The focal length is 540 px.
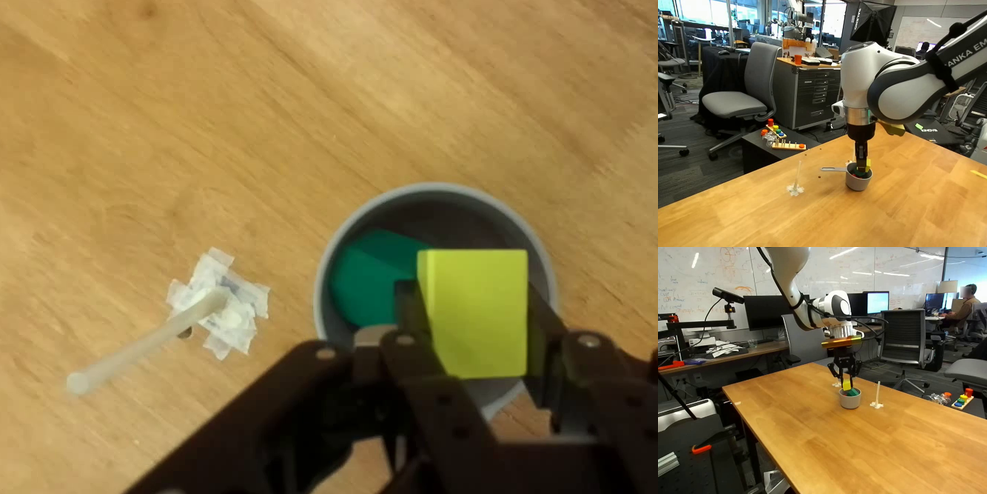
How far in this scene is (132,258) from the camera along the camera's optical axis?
275 mm

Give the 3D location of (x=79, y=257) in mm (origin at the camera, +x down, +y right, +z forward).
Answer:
(5, -124, 280)

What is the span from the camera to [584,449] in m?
0.09

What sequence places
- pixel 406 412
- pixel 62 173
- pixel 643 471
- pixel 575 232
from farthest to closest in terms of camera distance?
1. pixel 62 173
2. pixel 575 232
3. pixel 406 412
4. pixel 643 471

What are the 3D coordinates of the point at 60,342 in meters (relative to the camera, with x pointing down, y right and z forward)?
(0.049, -0.136, 0.286)

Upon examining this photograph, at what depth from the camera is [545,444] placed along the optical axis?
0.09 m

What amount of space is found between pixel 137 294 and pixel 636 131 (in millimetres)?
243

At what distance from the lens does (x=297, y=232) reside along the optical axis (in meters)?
0.26

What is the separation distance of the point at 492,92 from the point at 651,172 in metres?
0.08

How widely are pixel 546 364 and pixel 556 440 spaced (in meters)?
0.04

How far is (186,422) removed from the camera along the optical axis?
0.909ft

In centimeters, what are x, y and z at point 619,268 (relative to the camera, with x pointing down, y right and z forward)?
(0.9, 12.8, 23.1)

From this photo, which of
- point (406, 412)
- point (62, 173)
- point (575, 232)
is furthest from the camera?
point (62, 173)

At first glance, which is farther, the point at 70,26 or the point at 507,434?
the point at 70,26

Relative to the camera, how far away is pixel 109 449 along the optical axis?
28.6 centimetres

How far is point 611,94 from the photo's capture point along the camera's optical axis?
226 mm

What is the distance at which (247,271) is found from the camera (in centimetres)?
26.4

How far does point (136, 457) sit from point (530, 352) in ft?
0.73

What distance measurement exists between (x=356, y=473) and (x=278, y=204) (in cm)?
13.6

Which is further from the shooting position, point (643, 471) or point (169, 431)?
point (169, 431)

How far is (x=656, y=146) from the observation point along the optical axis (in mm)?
224

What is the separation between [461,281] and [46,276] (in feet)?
0.74
